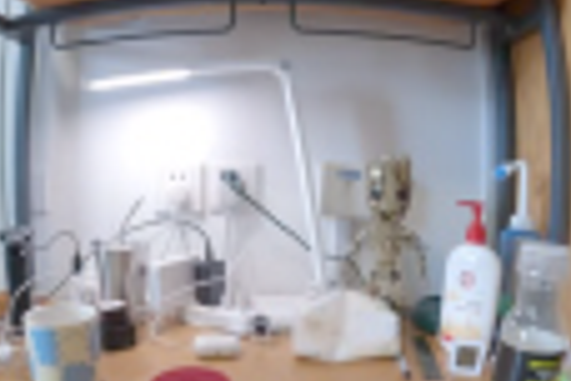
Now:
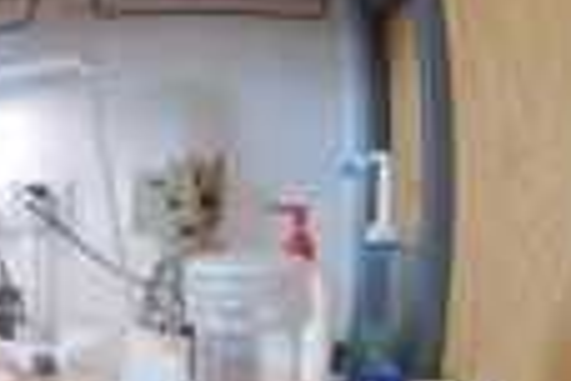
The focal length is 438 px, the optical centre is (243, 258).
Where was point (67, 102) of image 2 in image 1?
[252, 100]
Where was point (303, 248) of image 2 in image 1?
[479, 234]
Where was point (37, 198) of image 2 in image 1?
[232, 182]
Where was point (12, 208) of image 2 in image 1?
[200, 190]
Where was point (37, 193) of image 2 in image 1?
[231, 178]
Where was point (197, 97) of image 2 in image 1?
[366, 103]
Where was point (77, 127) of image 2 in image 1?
[263, 123]
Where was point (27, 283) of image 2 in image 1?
[214, 258]
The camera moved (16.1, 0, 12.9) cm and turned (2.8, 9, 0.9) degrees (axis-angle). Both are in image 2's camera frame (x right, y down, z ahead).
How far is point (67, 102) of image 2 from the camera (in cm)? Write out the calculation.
Match in image 1: (252, 100)
Lens distortion: too large to triangulate
Depth ≈ 58.5 cm
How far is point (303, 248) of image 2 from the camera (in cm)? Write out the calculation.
Match in image 1: (479, 234)
Lens distortion: too large to triangulate
Depth ≈ 40.5 cm
